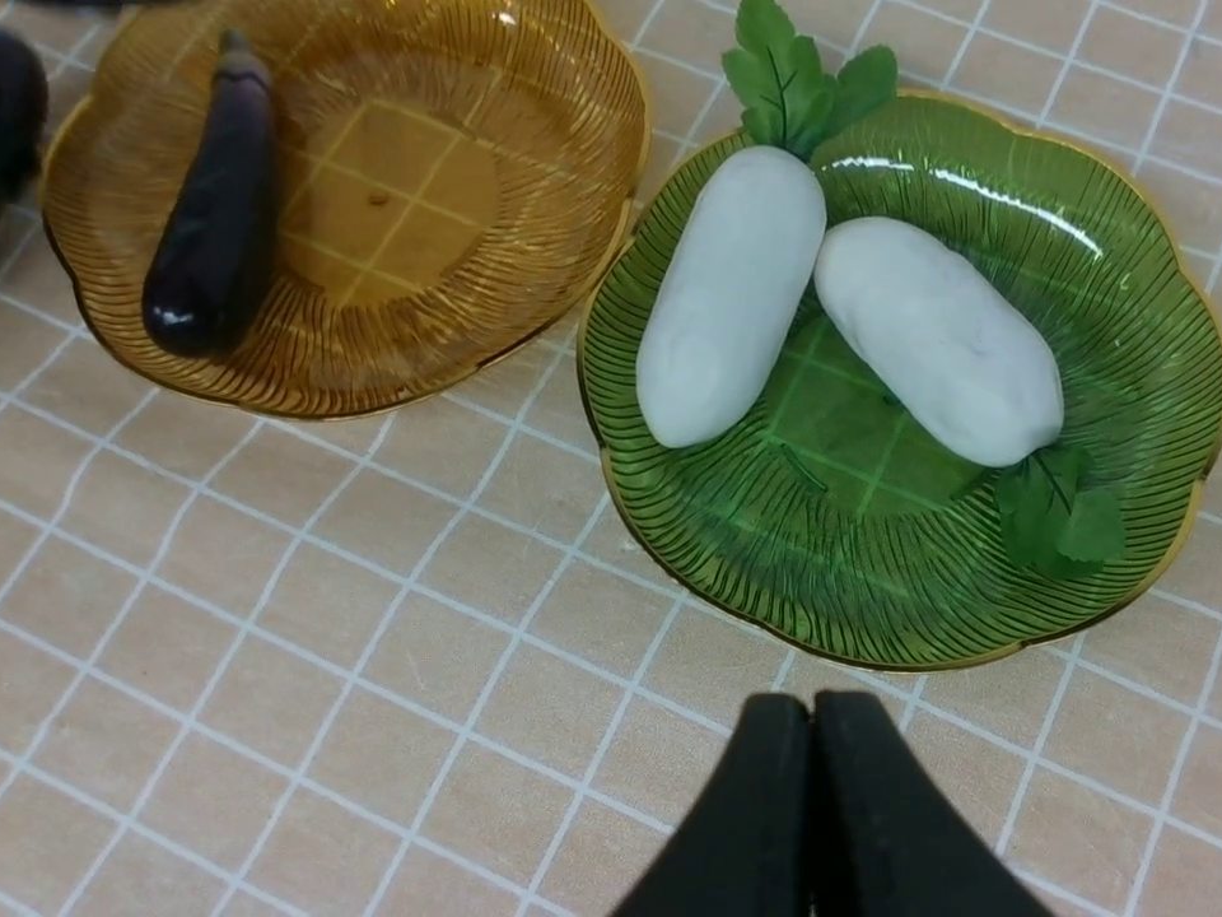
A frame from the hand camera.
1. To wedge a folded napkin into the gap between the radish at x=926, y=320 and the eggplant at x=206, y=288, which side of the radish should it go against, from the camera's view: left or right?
left
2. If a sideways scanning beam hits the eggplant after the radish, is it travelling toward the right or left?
left
